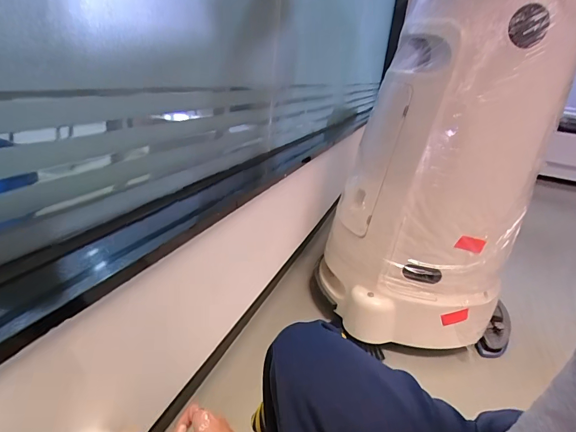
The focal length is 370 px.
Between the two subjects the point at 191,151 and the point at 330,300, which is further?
the point at 330,300

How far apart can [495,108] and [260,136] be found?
606 millimetres

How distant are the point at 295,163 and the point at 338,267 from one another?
15.10 inches

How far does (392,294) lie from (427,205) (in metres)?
0.278

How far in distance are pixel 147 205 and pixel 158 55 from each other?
0.403 m

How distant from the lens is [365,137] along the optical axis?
1077mm

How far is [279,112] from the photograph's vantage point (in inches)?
44.13

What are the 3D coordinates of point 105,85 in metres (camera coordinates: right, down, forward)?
(-0.385, -0.276, 0.827)

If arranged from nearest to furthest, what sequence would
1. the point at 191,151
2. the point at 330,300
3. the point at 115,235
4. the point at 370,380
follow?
1. the point at 370,380
2. the point at 115,235
3. the point at 191,151
4. the point at 330,300

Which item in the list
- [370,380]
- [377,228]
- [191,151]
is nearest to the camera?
[370,380]

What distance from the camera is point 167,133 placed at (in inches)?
25.16

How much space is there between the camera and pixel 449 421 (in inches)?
14.30

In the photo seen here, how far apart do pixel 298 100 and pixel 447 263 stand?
0.692 m

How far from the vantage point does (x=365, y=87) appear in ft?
7.435

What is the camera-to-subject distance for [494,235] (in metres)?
0.993

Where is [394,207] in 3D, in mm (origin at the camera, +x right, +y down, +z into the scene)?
(298, -23, 1016)

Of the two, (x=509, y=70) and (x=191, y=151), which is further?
(x=509, y=70)

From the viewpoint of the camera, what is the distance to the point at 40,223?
45.9 cm

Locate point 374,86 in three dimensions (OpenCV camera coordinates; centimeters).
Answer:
(58.0, -86.2, 247.5)

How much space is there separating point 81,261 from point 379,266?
2.638 feet

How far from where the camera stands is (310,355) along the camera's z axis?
419mm

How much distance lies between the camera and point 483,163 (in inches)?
37.26

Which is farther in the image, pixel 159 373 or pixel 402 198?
pixel 402 198
